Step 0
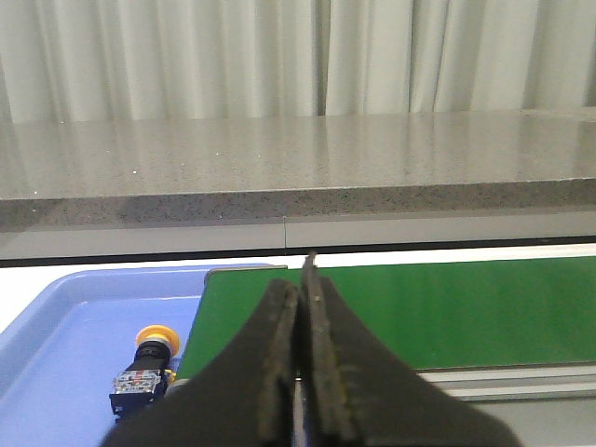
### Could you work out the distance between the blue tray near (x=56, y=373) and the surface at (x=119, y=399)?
10 centimeters

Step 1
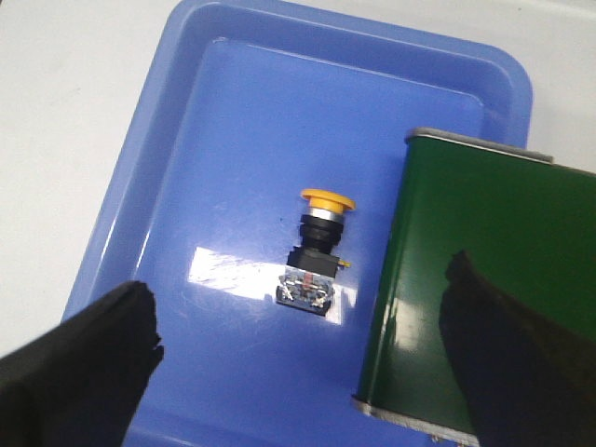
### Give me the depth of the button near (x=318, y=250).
29 centimeters

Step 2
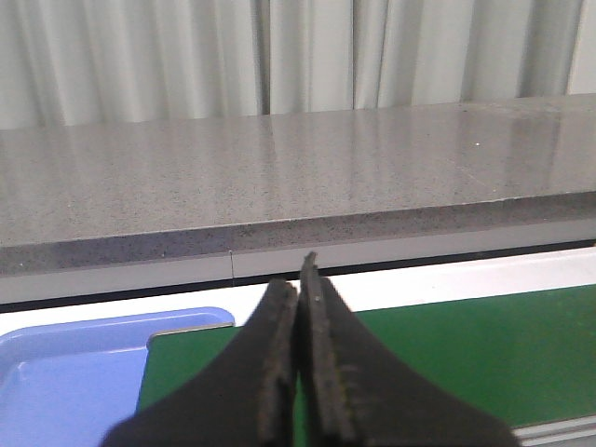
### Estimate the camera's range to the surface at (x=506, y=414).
34 centimeters

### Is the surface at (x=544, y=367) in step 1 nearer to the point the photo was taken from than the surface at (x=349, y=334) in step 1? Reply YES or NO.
YES

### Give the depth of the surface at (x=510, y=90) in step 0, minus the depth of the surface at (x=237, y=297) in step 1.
91 centimeters

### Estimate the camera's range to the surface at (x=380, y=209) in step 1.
32 centimeters

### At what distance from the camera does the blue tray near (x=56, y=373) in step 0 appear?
40 centimeters

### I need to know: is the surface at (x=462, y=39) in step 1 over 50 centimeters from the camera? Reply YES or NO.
NO

